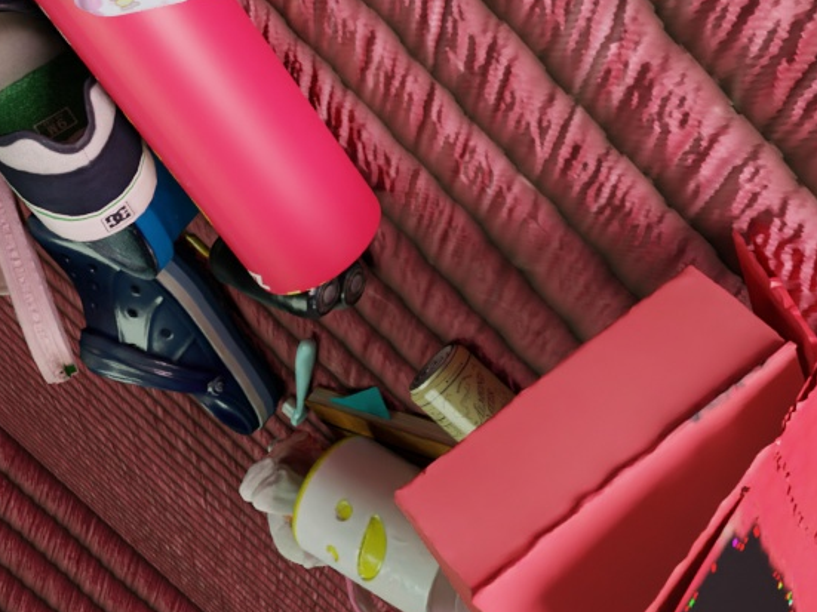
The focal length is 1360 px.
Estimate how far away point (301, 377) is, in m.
0.920
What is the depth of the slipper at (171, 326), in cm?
93.6
